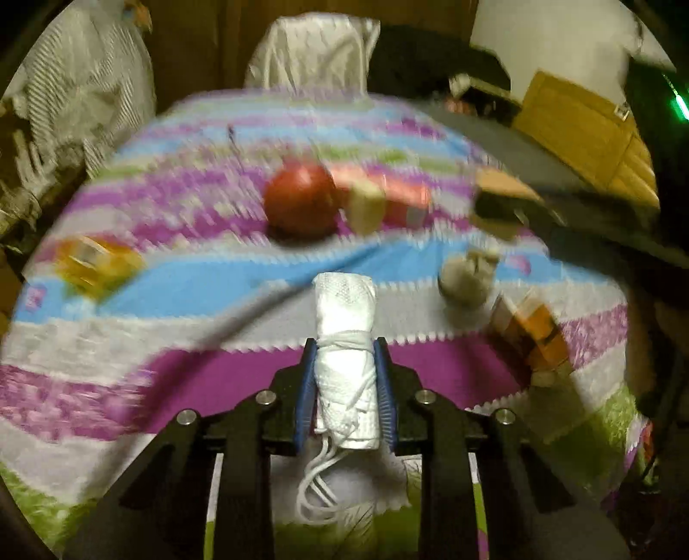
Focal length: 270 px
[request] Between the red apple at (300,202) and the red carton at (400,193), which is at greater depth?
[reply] The red carton
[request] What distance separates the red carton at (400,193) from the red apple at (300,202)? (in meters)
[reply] 0.117 meters
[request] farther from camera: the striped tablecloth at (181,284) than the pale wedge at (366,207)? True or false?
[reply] False
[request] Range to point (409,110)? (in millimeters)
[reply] 825 millimeters
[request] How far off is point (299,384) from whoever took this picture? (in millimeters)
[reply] 85 millimeters
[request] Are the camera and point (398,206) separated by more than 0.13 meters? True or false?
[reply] True
